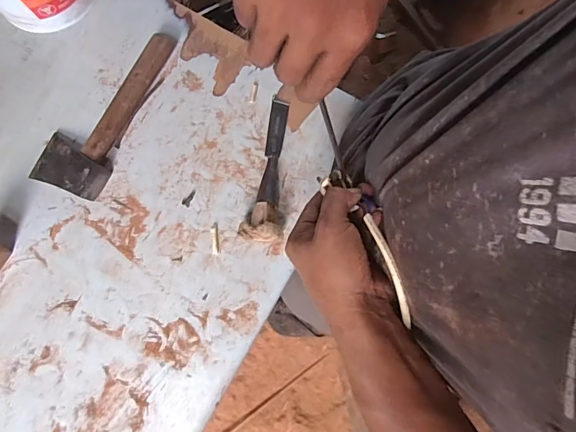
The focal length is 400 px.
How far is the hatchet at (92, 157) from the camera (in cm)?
59.3
